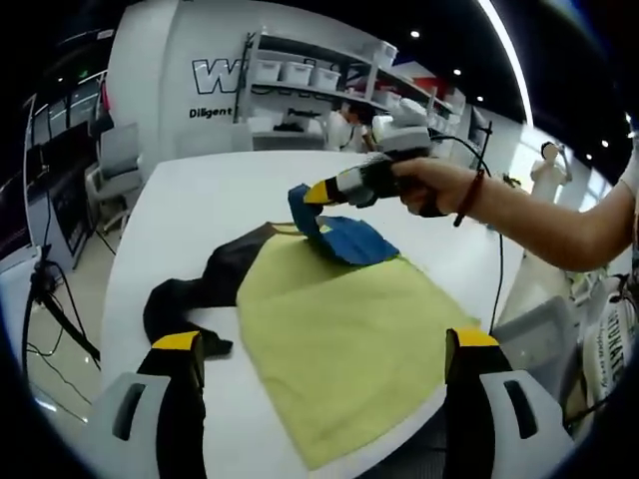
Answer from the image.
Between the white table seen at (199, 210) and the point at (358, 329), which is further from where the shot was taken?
white table seen at (199, 210)
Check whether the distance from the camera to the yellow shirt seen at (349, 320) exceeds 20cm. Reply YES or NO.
YES
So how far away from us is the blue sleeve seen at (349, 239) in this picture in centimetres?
45.4
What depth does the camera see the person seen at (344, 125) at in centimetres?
165.8
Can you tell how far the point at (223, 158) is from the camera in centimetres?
84.4
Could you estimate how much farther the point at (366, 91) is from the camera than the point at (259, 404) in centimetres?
201.2
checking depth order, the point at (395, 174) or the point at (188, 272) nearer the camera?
point at (395, 174)
